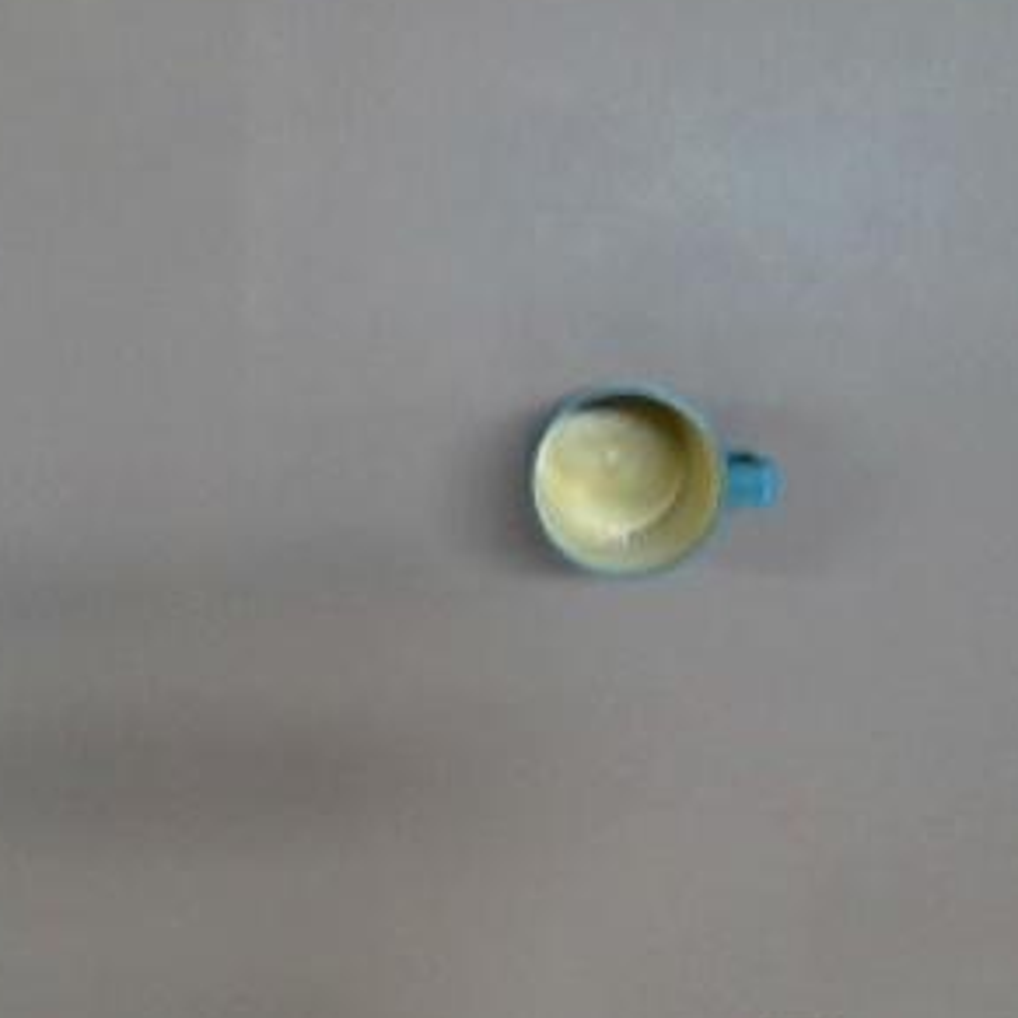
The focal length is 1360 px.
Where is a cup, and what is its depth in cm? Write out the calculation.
Location: (634, 477)
Edges: (548, 531), (708, 425)
Span in the image = sqrt((708 - 548)**2 + (531 - 425)**2) = 192 px
Real span ~ 9.2 cm
Distance from the camera = focal length * real span / span in the image = 1360 * 9.2 / 192 = 65.2 cm
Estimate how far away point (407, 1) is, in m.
0.623
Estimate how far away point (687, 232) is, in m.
0.635
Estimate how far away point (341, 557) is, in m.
0.667
